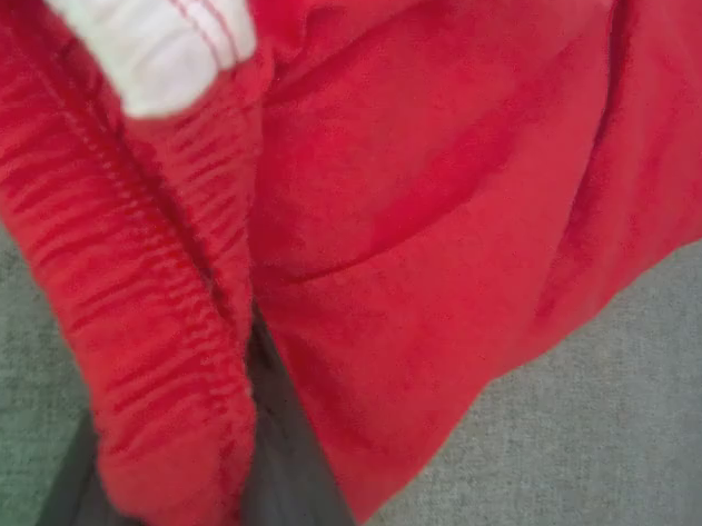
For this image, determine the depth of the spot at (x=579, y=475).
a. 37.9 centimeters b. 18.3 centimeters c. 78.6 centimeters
b
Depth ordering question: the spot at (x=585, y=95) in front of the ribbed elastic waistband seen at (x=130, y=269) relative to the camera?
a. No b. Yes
a
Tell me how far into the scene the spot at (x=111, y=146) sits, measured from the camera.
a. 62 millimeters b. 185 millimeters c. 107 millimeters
a
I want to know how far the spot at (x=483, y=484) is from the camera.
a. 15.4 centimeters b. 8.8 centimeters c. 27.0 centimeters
a
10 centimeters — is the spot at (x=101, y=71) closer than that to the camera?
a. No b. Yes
b
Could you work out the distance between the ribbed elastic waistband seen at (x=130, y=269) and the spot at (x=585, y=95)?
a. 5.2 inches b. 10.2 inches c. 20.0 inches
a
